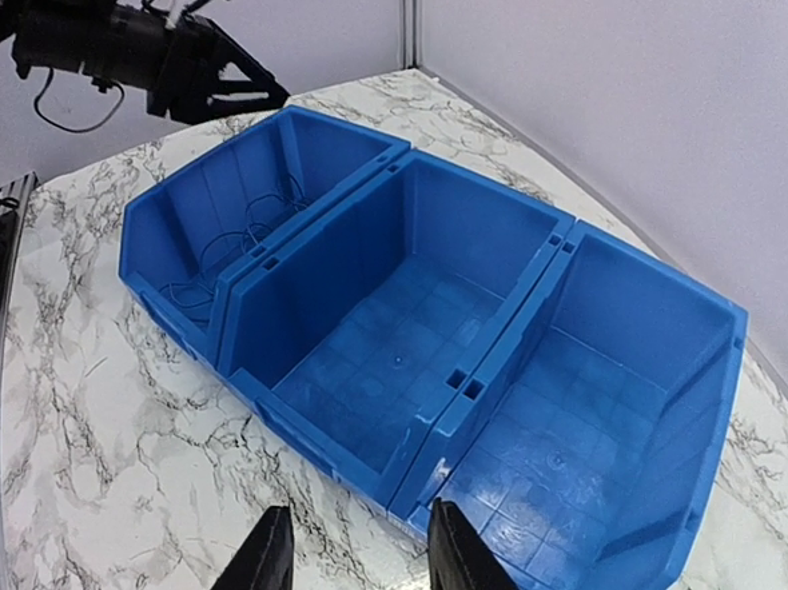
Question: Looking at this frame, how far are the fingertips from the blue bin at [580, 457] in centimetres?
Answer: ~27.9 centimeters.

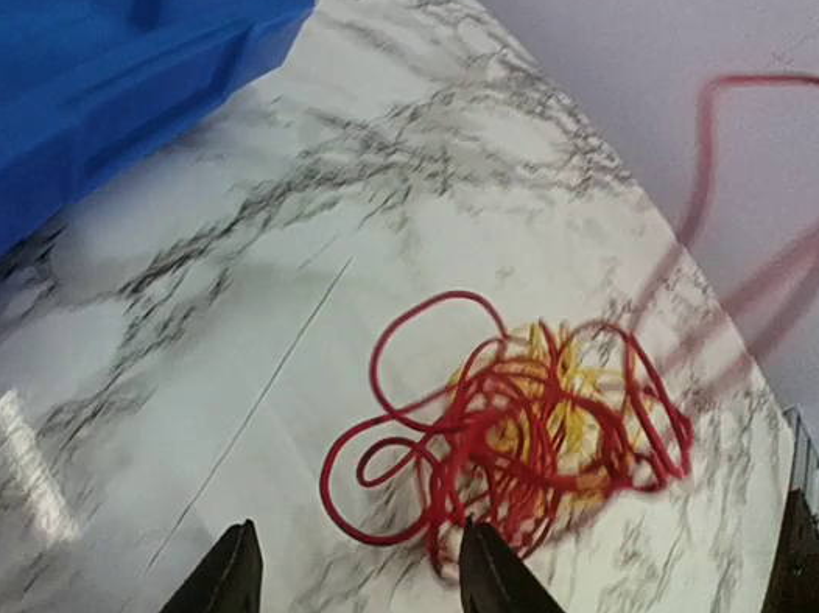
Question: Looking at this frame, how far are the fingertips from the blue bin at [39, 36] in centimetres?
Answer: ~21.4 centimeters.

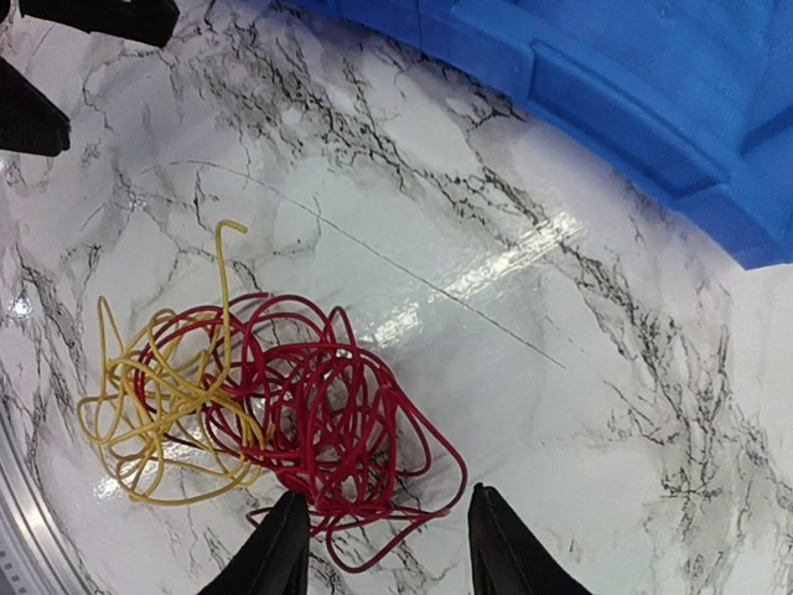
Question: Looking at this frame, how far are the fingertips from the blue bin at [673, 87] in centimetres?
Answer: ~20.5 centimeters.

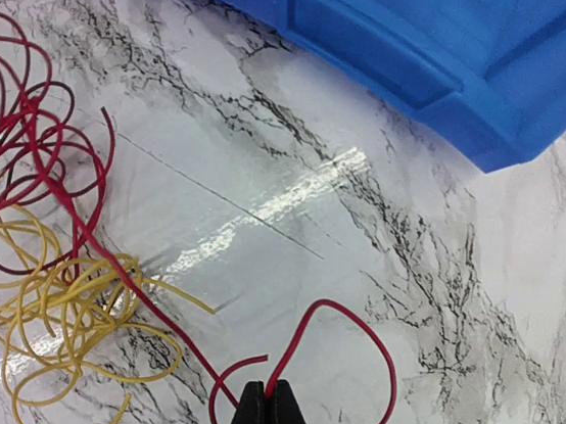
Question: Looking at this frame, how far are the fingertips from the blue bin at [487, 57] in centimetres?
Answer: ~20.4 centimeters.

